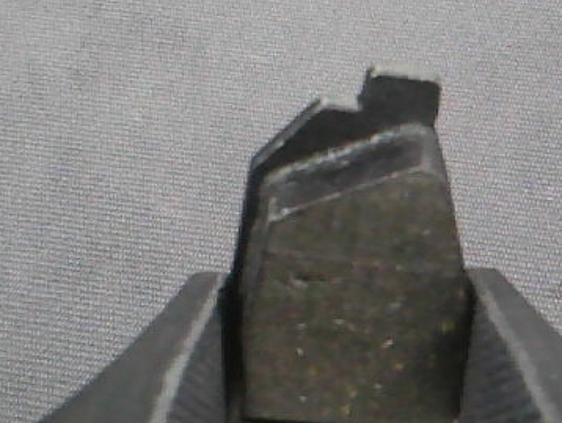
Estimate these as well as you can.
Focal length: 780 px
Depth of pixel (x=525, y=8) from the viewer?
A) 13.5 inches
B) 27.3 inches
A
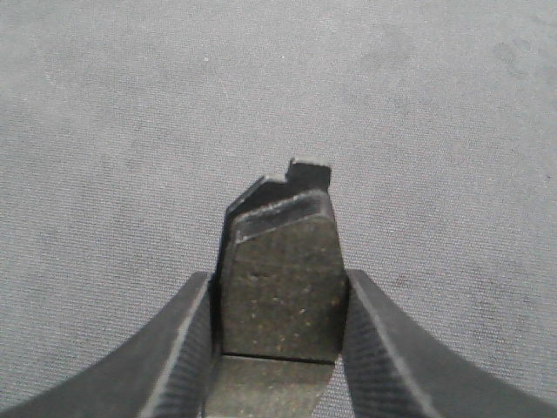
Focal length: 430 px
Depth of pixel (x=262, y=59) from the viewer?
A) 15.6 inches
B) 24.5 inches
A
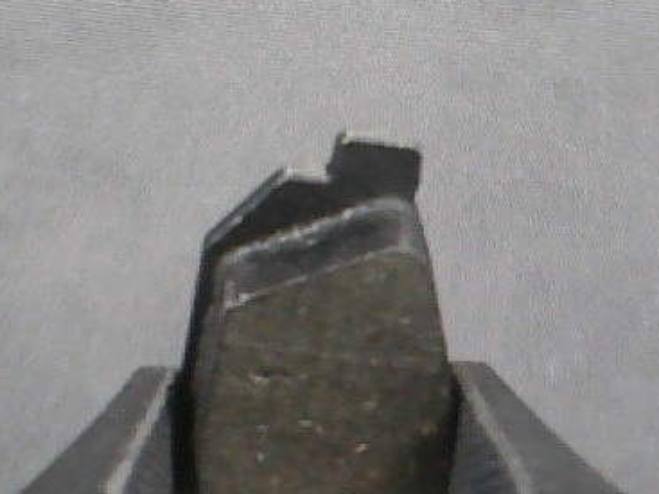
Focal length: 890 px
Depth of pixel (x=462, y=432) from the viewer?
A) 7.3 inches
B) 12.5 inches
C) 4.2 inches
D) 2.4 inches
C
